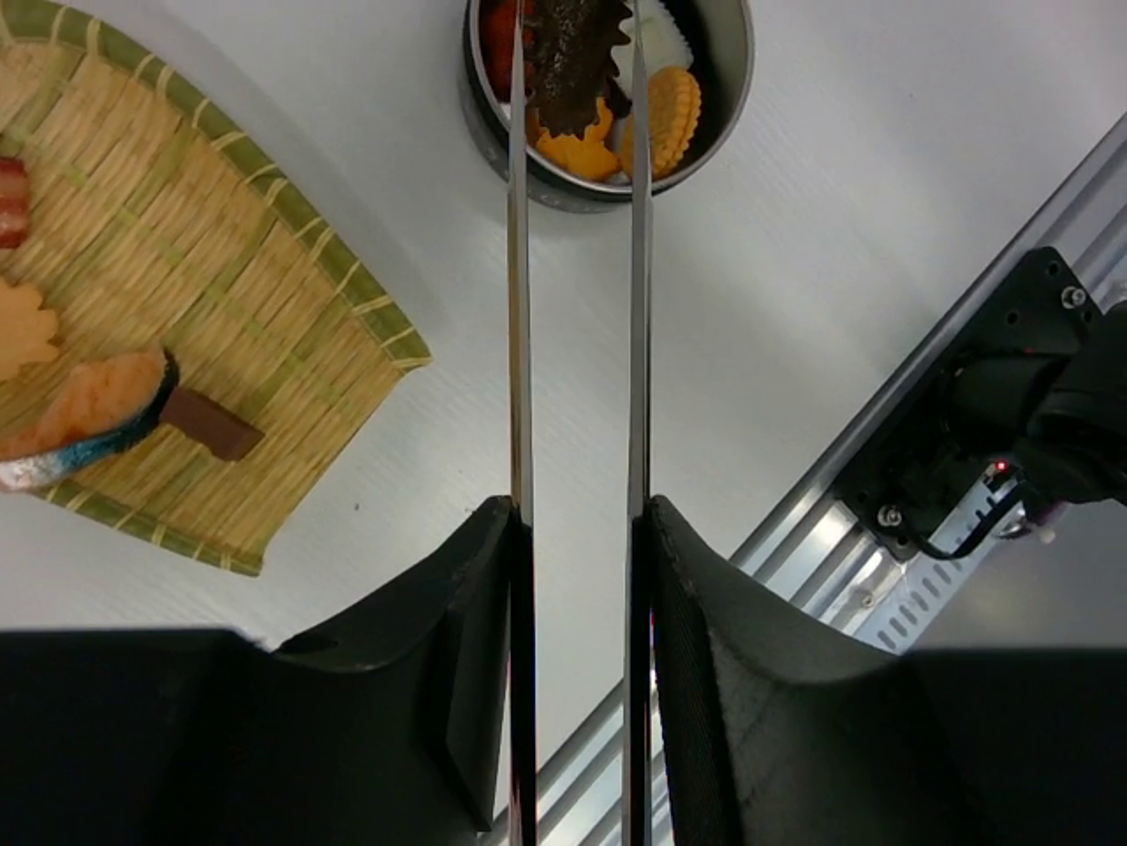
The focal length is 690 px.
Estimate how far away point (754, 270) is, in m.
0.37
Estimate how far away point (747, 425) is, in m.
0.38
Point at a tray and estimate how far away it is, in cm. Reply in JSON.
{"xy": [196, 247], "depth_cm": 29.0}
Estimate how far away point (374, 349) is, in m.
0.30
